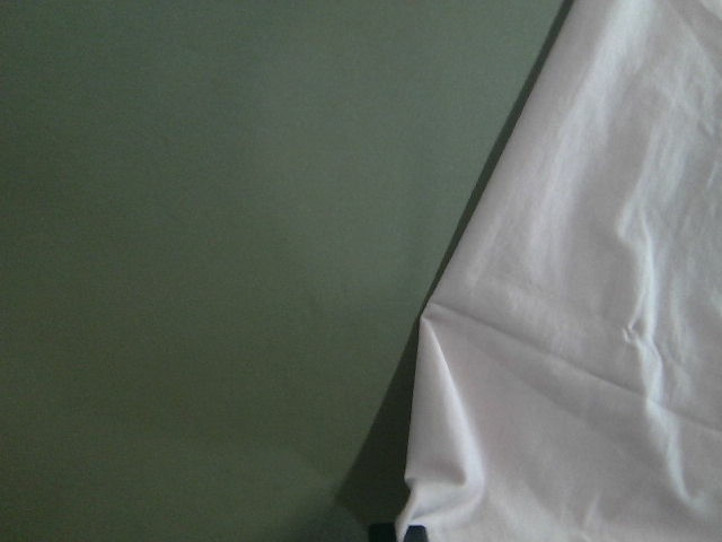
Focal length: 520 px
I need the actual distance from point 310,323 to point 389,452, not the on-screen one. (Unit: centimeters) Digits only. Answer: 6
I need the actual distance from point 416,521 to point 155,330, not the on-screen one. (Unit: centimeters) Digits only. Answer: 11
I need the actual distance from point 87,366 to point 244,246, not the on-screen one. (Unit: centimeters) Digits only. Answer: 7
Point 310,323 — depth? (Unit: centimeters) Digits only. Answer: 20
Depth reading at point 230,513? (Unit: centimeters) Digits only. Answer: 19
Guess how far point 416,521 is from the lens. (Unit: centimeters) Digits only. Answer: 18
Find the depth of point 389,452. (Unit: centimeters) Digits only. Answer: 20
